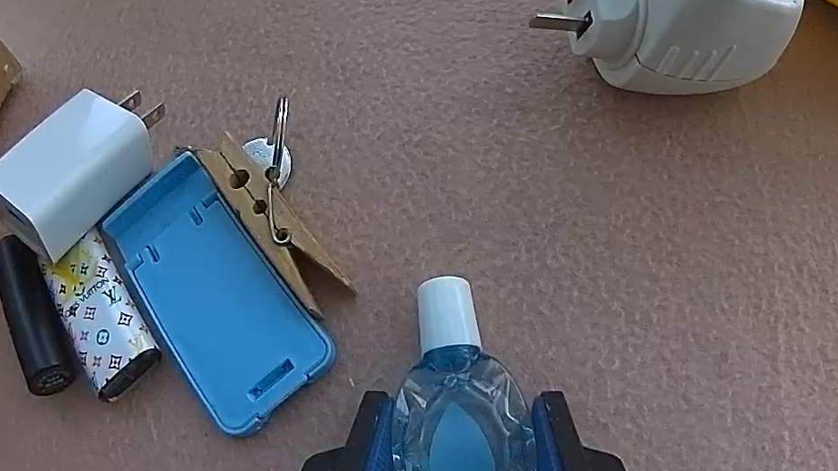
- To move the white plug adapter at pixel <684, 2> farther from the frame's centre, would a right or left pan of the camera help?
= left
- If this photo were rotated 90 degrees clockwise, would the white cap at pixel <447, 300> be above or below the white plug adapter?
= above
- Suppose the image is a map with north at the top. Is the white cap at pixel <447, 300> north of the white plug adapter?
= no
